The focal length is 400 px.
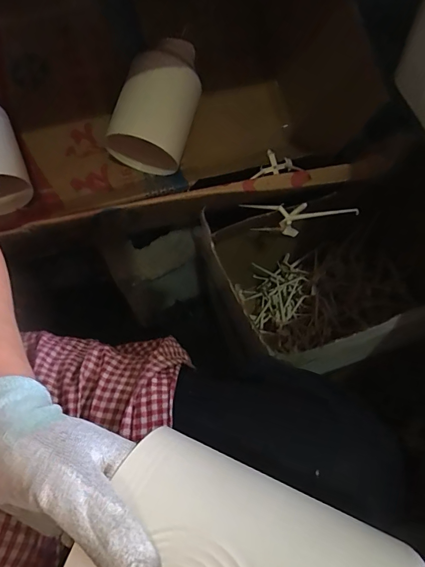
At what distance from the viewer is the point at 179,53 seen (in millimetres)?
724

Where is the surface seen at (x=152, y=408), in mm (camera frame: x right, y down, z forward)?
(-50, 104, 335)

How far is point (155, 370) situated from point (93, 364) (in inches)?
2.64

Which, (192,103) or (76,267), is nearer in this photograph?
(192,103)

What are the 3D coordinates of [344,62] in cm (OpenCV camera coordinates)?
(24.5, -41.0, 74.1)

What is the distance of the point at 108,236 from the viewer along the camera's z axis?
741mm

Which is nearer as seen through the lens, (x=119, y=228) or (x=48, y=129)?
(x=119, y=228)

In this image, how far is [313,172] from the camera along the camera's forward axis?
0.562 metres

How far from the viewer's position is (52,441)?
210 mm

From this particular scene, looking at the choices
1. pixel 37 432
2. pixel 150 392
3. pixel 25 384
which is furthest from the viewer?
pixel 150 392

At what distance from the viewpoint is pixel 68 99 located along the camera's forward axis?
0.809 m

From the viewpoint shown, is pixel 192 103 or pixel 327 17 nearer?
pixel 327 17

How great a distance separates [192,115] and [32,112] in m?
0.331

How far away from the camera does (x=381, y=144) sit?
62.6 centimetres

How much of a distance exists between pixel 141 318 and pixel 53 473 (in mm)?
612

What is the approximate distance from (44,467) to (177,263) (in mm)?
554

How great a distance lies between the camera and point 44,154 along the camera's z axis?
806mm

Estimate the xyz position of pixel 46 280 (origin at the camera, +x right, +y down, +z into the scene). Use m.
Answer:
(-0.379, -0.007, 0.912)

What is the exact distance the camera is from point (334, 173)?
1.821ft

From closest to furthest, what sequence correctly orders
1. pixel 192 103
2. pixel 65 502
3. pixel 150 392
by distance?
pixel 65 502 → pixel 150 392 → pixel 192 103

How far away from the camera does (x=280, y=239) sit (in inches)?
30.88

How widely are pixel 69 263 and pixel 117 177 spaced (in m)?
0.242

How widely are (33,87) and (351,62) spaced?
0.624 metres
